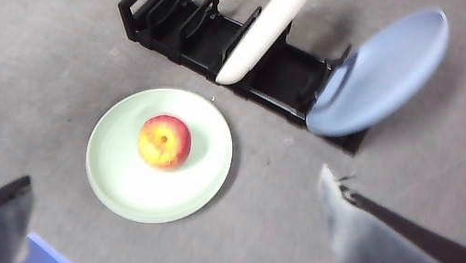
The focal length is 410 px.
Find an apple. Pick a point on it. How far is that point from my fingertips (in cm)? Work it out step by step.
Where the fingertips would meet: pixel (180, 187), depth ≈ 13.4 cm
Apple: pixel (165, 141), depth ≈ 52.8 cm
Forward = object depth − fingertip depth = 52.8 − 13.4 = 39.4 cm
Right of the fingertips ≈ -1.9 cm
Down from the fingertips ≈ 1.8 cm
Straight-line distance = √(forward² + right² + down²) = √(39.4² + (-1.9)² + 1.8²) = 39.5 cm
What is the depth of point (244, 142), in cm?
58.1
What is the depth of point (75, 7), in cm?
74.9
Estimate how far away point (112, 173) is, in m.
0.564
